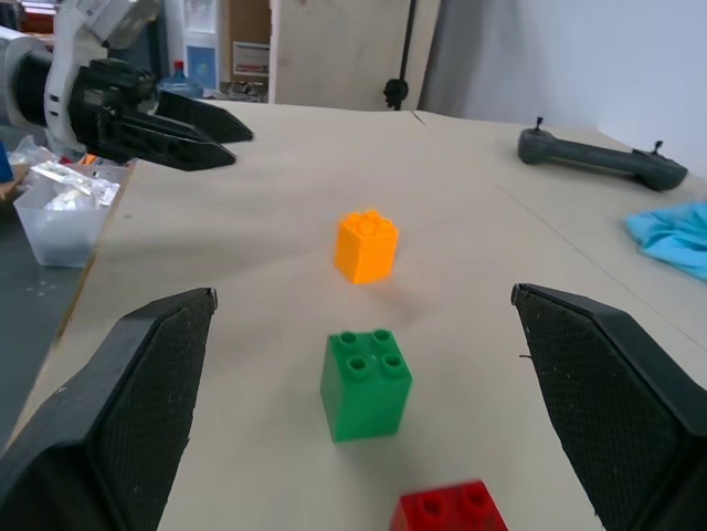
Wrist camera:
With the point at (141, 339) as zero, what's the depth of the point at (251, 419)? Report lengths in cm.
~13cm

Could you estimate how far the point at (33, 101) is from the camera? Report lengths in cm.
~27cm

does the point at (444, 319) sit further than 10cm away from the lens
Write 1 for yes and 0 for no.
1

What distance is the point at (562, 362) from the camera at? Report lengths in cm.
~8cm

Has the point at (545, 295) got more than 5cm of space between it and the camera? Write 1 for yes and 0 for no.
1

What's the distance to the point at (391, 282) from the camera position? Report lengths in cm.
~31cm

